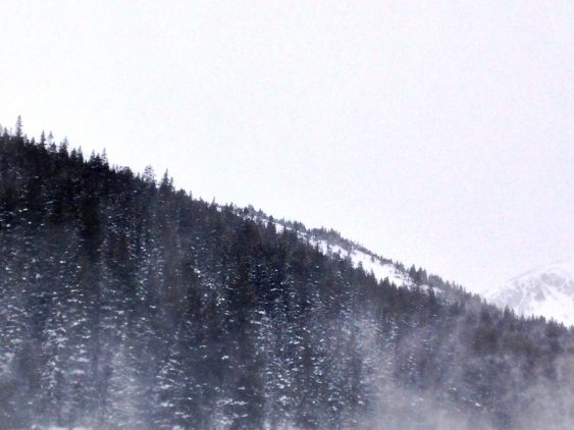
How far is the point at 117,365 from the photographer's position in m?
54.8

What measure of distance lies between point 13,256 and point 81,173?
18.8 m

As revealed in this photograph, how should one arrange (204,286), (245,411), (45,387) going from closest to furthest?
(45,387), (245,411), (204,286)

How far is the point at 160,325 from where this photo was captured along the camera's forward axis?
6111 centimetres

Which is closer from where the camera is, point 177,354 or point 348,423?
point 177,354

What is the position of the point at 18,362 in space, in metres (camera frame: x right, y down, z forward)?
(-18.23, 10.00, 50.85)

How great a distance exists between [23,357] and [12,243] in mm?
11775

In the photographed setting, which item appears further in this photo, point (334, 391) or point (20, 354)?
point (334, 391)

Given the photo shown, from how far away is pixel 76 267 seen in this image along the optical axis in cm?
5821

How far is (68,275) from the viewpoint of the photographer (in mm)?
57376

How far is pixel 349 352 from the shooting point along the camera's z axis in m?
78.2

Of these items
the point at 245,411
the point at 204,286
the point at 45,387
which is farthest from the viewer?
the point at 204,286

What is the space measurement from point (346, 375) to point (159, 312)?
825 inches

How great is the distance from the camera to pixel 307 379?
6890 cm

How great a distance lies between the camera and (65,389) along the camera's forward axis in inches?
2007

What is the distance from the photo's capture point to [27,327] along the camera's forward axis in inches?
2113

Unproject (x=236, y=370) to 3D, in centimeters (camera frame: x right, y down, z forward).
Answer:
(-418, 1242, 6139)

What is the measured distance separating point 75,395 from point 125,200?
93.2 feet

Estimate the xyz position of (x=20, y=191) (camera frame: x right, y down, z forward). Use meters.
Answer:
(-22.50, -2.01, 63.47)

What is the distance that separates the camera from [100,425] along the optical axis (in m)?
51.4

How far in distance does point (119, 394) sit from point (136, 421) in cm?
219

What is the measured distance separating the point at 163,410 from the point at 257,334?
15.4 meters
